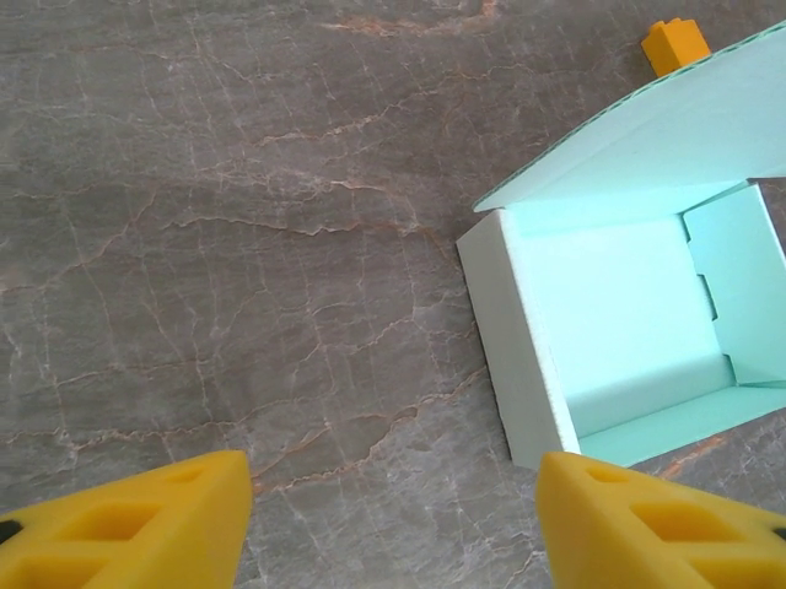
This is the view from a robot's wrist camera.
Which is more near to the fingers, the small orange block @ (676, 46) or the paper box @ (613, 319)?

It's the paper box that's closer.

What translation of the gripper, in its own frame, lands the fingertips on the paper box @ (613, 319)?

Shift 10.9 cm right, 4.3 cm down and 14.3 cm forward.

